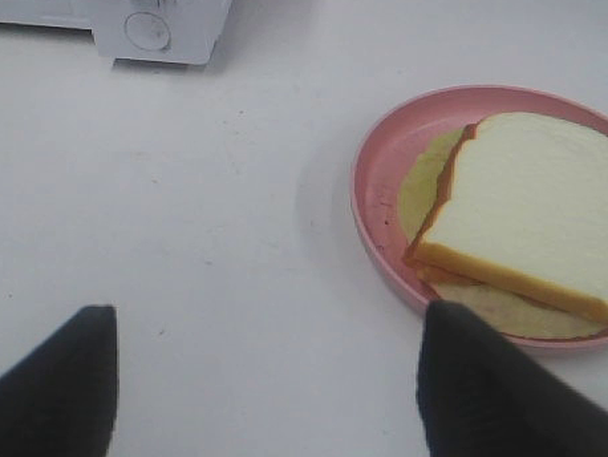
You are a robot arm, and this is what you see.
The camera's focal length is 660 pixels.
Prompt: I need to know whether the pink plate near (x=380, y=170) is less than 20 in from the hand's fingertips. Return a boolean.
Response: True

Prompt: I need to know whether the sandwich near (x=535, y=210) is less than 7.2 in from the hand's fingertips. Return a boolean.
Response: False

